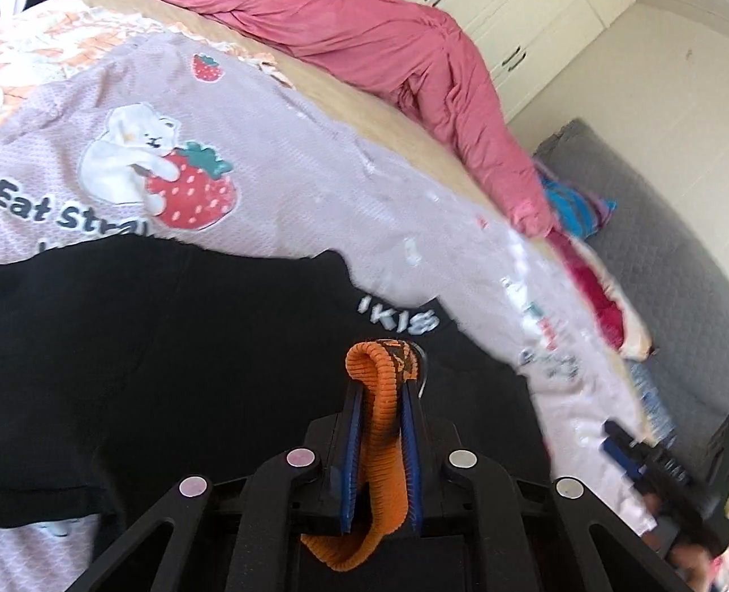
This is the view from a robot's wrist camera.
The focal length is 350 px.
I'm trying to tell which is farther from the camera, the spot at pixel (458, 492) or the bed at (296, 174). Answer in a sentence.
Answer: The bed at (296, 174) is the more distant one.
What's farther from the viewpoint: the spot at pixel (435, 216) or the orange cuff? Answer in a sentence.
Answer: The spot at pixel (435, 216) is further away.
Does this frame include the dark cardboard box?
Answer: no
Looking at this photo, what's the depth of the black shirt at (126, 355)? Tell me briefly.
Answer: Looks like 13.9 centimeters.
